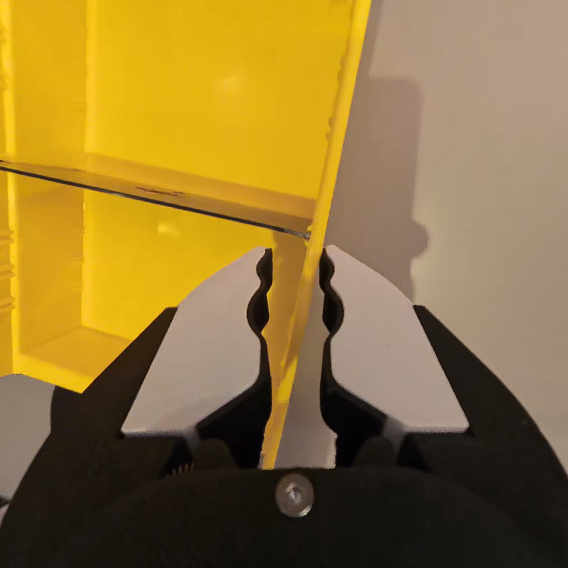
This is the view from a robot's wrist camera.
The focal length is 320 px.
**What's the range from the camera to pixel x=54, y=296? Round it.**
0.26m

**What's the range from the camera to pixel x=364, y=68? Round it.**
0.19m

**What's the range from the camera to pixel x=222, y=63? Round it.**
0.20m

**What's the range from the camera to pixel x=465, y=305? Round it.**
0.21m

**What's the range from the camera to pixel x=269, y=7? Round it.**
0.19m

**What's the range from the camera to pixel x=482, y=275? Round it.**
0.20m

